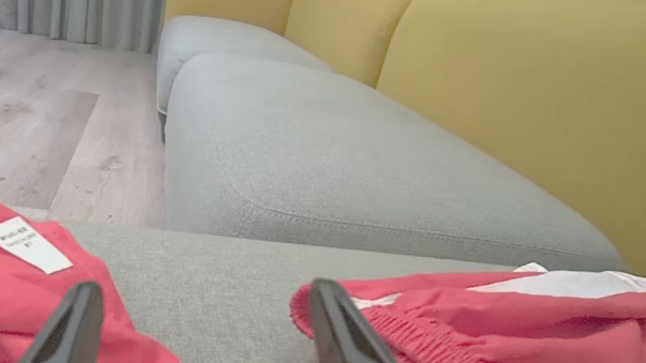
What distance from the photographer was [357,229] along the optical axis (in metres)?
0.605

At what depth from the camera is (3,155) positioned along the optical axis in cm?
130.3

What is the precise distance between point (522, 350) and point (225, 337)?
135 millimetres

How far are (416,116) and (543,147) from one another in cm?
29.0

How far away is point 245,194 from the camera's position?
60.6 cm

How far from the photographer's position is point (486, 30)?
1262mm

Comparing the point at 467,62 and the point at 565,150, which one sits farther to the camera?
the point at 467,62

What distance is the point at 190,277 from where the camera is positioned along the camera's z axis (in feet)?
1.029

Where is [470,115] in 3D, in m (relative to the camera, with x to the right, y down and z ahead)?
(0.303, -0.134, 1.230)

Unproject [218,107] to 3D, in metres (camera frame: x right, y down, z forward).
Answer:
(-0.183, -0.129, 0.926)

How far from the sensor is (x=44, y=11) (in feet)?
10.290

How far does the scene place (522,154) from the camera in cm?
105.1

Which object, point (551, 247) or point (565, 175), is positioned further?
point (565, 175)

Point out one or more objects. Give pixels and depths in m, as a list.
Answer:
- yellow backrest (642, 93): 0.867 m
- grey sofa seat (331, 159): 0.713 m

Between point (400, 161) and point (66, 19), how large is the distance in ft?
10.253

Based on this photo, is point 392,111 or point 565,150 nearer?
point 565,150

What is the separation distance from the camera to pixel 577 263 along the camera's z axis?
2.316 ft

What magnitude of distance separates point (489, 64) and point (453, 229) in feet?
2.167
